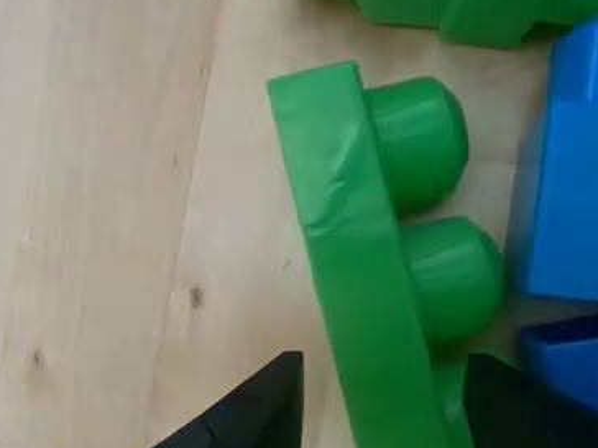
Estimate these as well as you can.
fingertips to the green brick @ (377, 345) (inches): 0.7
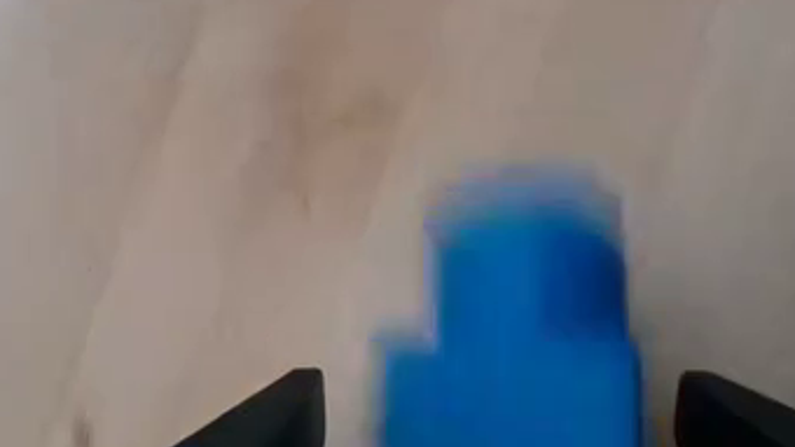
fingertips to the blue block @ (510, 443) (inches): 0.6
